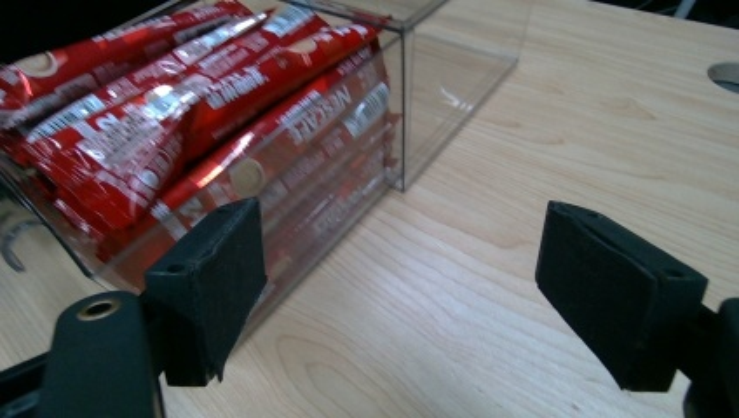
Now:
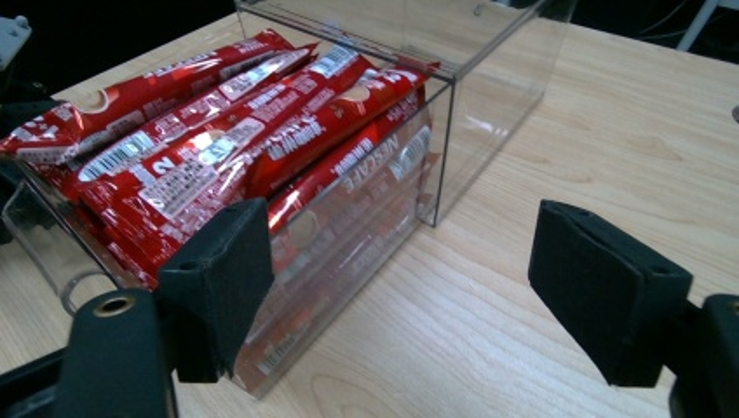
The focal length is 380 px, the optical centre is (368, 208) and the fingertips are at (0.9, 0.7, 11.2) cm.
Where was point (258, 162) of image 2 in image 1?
[195, 109]
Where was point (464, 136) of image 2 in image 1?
[434, 104]
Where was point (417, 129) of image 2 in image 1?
[372, 86]
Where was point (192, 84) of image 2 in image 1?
[145, 48]
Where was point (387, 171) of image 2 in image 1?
[341, 127]
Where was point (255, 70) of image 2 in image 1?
[211, 35]
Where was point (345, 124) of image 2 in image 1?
[291, 75]
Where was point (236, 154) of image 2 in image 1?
[178, 105]
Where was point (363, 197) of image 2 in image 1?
[316, 152]
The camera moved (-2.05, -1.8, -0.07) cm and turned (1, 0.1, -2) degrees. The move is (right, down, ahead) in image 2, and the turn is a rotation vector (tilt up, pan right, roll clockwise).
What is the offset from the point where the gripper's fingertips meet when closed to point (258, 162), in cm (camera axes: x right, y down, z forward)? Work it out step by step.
Match in image 1: (195, 109)
Lens distortion: small
Without the rotation = (195, 109) rotated by (-1, -0.1, 2) degrees = (198, 110)
Disparity in x = 198 − 258 = -60 px
Pixels from centre = 198 − 368 = -170 px
Depth = (focal length × move right − pixels from centre × move ahead) ÷ disparity = (380 × (-2.05) − (-170) × (-0.07)) ÷ (-60) = (-779 − 11.9) ÷ (-60) = -790.9 ÷ (-60) = 13.2 cm
Right of the camera = (x − centre x) × depth ÷ focal length = (258 − 368) × 13.2 ÷ 380 = -3.8 cm
Down from the camera = (y − centre y) × depth ÷ focal length = (162 − 208) × 13.2 ÷ 380 = -1.6 cm
Offset = (right, down, depth) − fingertips = (-3.8, -1.6, 13.2) − (0.9, 0.7, 11.2) = (-4.7, -2.3, 2.0) cm
Between the fingers? no
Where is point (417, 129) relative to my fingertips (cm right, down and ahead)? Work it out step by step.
Match in image 1: (372, 86)
Lens distortion: small
Without the rotation = (372, 86) rotated by (-1, -0.1, 2) degrees = (375, 93)
Disparity in x = 375 − 417 = -42 px
Pixels from centre = 375 − 368 = 7 px
Depth = (focal length × move right − pixels from centre × move ahead) ÷ disparity = (380 × (-2.05) − 7 × (-0.07)) ÷ (-42) = (-779 − (-0.49)) ÷ (-42) = -778.51 ÷ (-42) = 18.5 cm
Right of the camera = (x − centre x) × depth ÷ focal length = (417 − 368) × 18.5 ÷ 380 = 2.4 cm
Down from the camera = (y − centre y) × depth ÷ focal length = (129 − 208) × 18.5 ÷ 380 = -3.8 cm
Offset = (right, down, depth) − fingertips = (2.4, -3.8, 18.5) − (0.9, 0.7, 11.2) = (1.5, -4.5, 7.3) cm
Between the fingers? no
